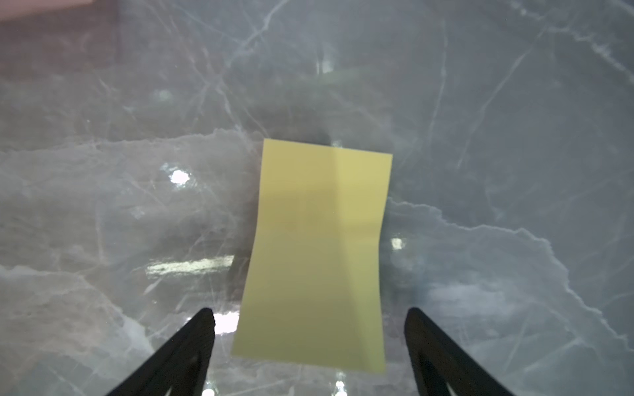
Tell me the distance between the camera and the creased yellow page at <315, 253>.
(1) 9.1 cm
(2) 3.6 cm
(3) 2.2 cm
(4) 5.7 cm
Answer: (1)
On the wrist camera, does the arm need to shift up or down to be pointed dead at the creased yellow page at <315, 253>?
(1) up
(2) down
Answer: (1)
